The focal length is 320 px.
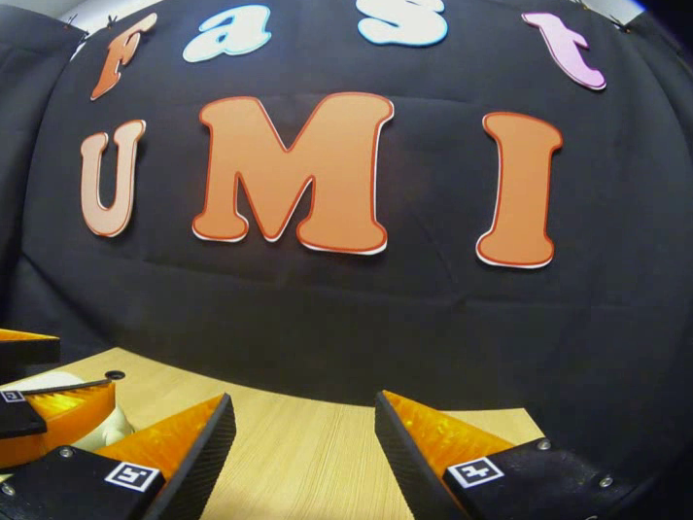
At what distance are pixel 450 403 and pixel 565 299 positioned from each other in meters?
0.333

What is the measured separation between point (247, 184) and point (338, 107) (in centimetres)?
21.9

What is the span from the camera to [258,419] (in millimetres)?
518

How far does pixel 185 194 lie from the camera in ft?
1.741

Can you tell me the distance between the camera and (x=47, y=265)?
0.584 m

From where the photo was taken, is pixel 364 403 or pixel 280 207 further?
pixel 364 403

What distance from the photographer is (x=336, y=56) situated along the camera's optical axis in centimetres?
47.0

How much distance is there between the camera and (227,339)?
23.26 inches

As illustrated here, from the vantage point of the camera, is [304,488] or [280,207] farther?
[280,207]

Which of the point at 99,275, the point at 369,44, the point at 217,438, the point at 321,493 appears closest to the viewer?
the point at 217,438

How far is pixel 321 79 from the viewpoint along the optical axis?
47.7cm

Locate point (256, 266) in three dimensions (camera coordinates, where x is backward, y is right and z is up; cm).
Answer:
(-53.9, -15.9, -1.4)

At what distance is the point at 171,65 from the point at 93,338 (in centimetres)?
84.5

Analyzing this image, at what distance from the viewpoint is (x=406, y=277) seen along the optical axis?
513mm

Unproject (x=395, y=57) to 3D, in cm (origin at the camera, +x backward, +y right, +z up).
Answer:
(-45.6, 10.4, 41.1)

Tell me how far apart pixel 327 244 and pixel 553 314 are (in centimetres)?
45.1

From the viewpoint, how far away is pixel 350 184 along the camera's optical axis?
48.9cm

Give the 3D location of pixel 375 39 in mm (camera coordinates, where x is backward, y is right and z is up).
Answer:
(-456, 75, 469)

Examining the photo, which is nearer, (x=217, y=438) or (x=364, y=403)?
(x=217, y=438)

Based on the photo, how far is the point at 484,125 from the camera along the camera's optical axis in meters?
0.453

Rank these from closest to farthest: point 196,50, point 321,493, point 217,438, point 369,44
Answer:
1. point 217,438
2. point 321,493
3. point 369,44
4. point 196,50

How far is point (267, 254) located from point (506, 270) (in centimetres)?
41.4

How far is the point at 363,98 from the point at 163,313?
63.1cm
